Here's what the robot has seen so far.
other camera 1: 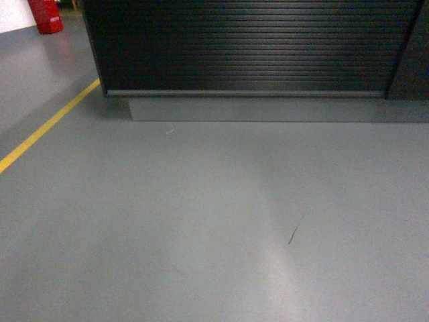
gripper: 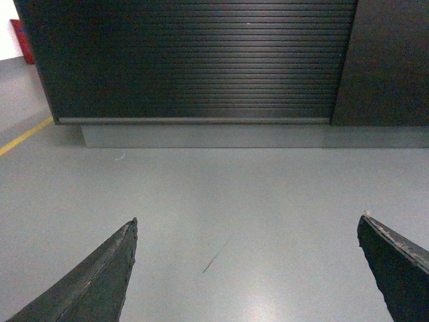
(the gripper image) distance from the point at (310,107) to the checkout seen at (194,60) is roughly 54.0 cm
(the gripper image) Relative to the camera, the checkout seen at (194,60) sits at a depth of 111.8 cm.
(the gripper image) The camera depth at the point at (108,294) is 8.0 cm.
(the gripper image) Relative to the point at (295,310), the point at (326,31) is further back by 40.3 cm.
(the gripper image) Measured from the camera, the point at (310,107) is 119.6 cm away.
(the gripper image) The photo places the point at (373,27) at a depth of 101.1 cm.
